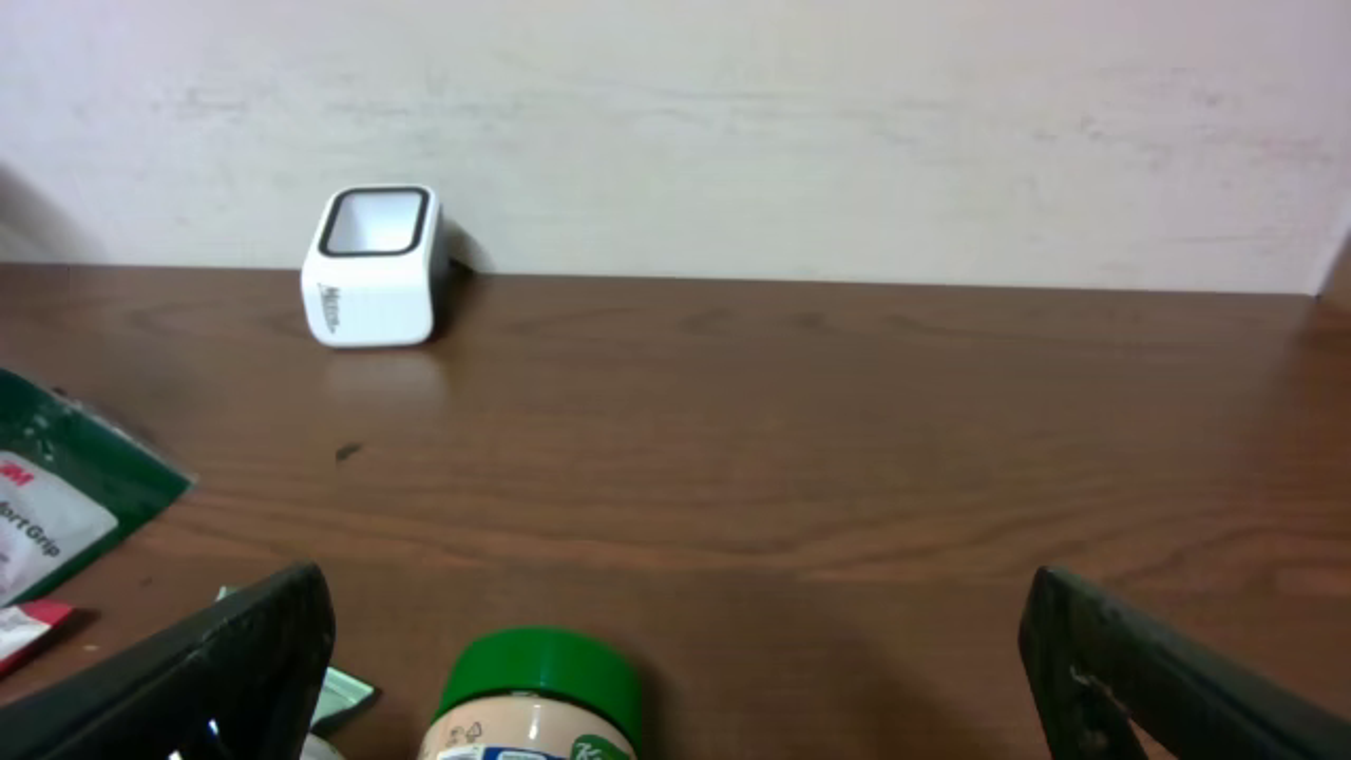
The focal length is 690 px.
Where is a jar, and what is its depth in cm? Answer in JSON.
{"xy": [541, 704], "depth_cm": 19.4}
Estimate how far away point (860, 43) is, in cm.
52.3
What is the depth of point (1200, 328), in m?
0.556
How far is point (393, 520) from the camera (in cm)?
35.0
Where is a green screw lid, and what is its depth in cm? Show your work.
Location: (545, 661)
Endpoints: (454, 667), (638, 695)
Apparent size = √((638 - 454)² + (695 - 667)²) = 186 px
True size ≈ 5.8 cm
Distance = focal length · true size / apparent size = 690 · 5.8 / 186 = 21.5 cm
